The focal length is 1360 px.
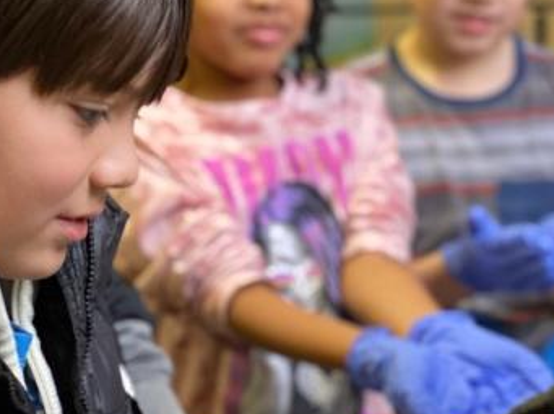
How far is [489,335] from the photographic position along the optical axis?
163 centimetres

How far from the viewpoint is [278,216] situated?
5.76 feet

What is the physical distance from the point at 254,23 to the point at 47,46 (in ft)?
2.91

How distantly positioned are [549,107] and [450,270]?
374 millimetres

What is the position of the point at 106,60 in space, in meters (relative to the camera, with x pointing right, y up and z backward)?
(-0.11, 0.09, -0.86)

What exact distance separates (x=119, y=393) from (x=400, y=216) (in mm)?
844

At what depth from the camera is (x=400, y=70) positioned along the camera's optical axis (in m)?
2.19

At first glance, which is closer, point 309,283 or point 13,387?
point 13,387

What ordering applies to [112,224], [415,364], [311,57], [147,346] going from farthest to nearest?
[311,57] > [415,364] > [147,346] > [112,224]

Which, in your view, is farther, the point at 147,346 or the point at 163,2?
the point at 147,346

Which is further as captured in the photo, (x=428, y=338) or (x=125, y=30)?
(x=428, y=338)

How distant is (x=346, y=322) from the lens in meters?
1.79

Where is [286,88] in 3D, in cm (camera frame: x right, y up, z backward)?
(1, 16, -184)

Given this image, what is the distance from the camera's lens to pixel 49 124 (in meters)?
0.86

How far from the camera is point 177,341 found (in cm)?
173

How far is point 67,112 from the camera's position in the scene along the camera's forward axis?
2.85 feet

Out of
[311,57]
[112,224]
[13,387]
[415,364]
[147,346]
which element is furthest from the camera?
[311,57]

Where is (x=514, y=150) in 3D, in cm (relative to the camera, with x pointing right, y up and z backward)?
(37, 9, -211)

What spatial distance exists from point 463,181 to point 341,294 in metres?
0.39

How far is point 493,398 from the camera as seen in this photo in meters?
1.57

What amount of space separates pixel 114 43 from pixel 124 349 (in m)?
0.46

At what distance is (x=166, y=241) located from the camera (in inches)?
66.2

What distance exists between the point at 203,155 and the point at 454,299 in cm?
49
